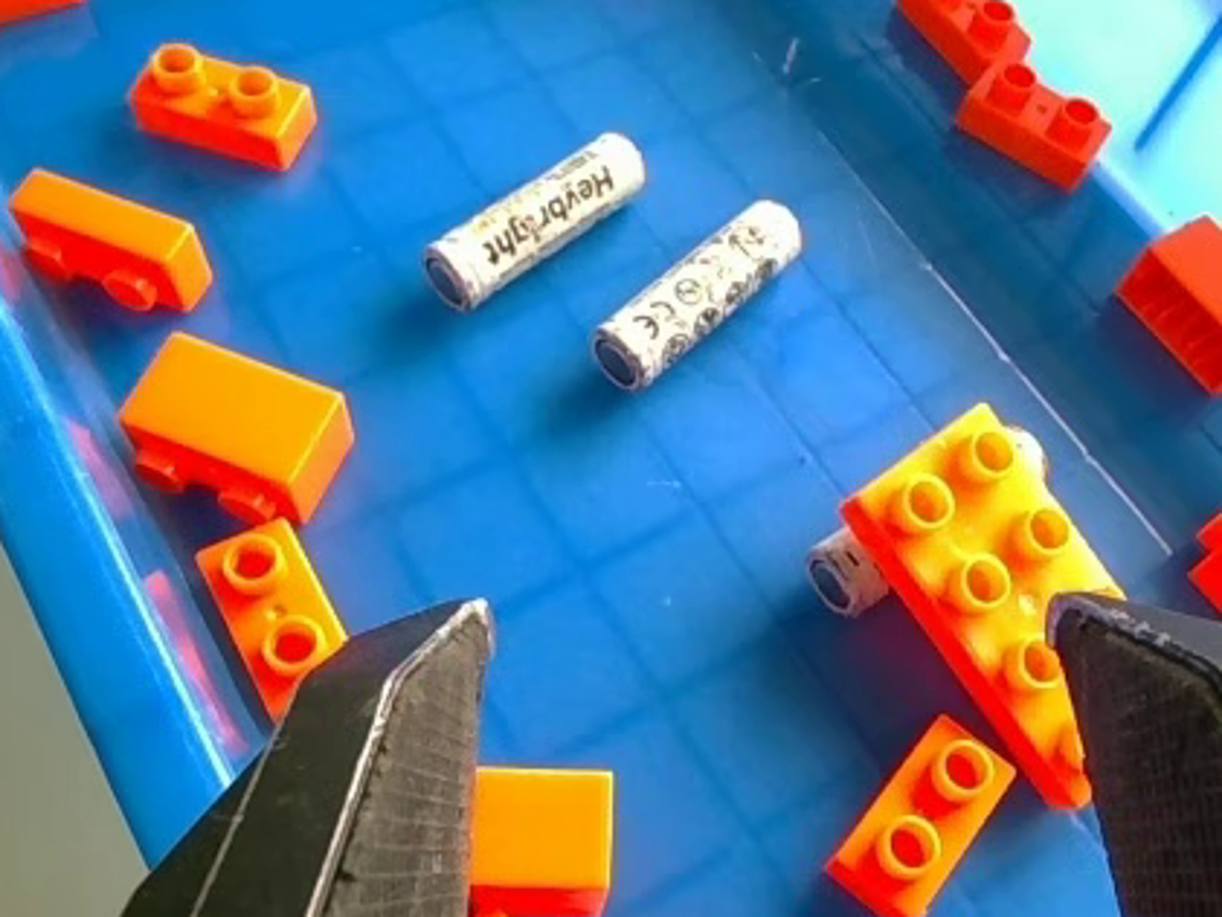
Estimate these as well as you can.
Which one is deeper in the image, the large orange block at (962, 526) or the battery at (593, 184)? battery
